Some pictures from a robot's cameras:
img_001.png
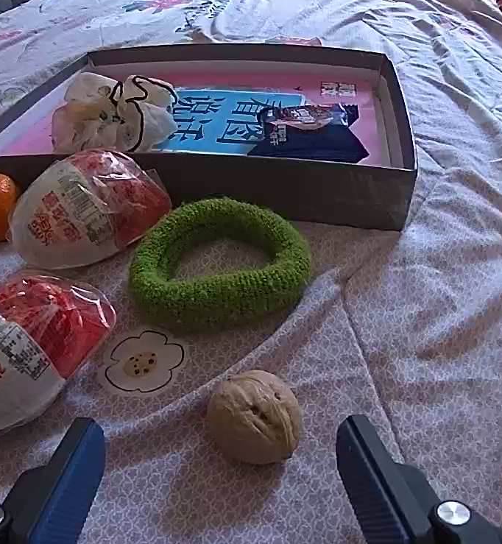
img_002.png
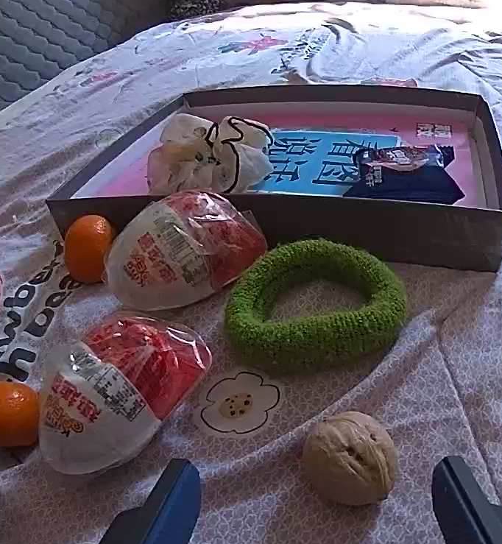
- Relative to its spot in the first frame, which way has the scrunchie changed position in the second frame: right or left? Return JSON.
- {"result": "right"}
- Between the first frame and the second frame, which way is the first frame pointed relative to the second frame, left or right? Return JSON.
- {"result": "right"}
